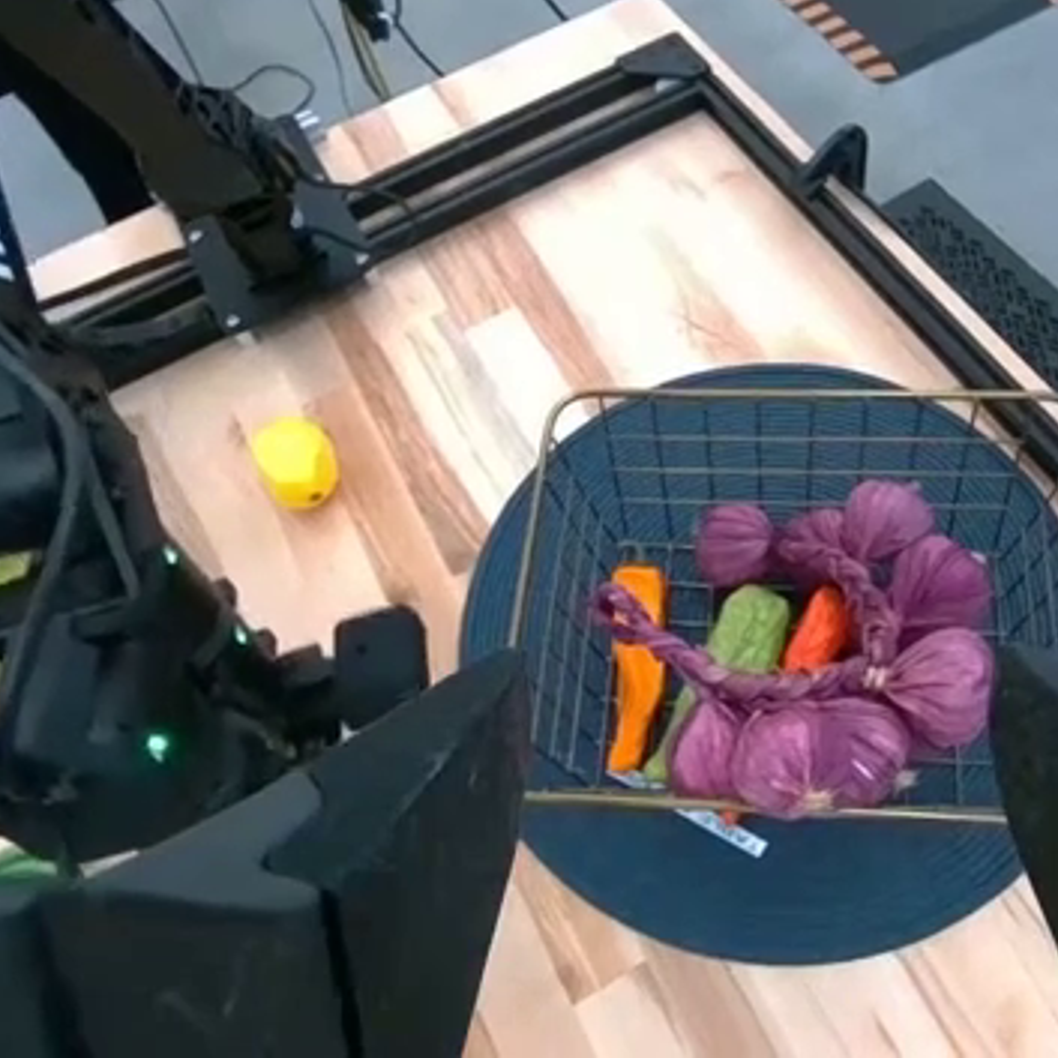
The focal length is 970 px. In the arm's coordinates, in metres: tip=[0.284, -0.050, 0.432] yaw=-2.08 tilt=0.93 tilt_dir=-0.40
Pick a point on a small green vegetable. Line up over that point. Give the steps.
Small green vegetable: pixel (756, 612)
Spot straight below the gripper: (815, 1034)
Error right in the image ≈ -0.017 m
Error up in the image ≈ 0.206 m
Image right, in the arm's axes = (cos(yaw), sin(yaw)) = (cos(-2.08), sin(-2.08)) = (-0.487, -0.873)
Image up, in the arm's axes = (-sin(yaw), cos(yaw)) = (0.873, -0.487)
Move = error right × image right + error up × image up = -0.017 × (-0.487, -0.873) + 0.206 × (0.873, -0.487) = (0.188, -0.085) m
New position = tip + move = (0.284, -0.050) + (0.188, -0.085) = (0.472, -0.135) m
Distance to move = √(0.188² + (-0.085)²) = 0.206 m
Lined up to begin with (within 0.02 m)? 0.206 ≥ 0.02, so no
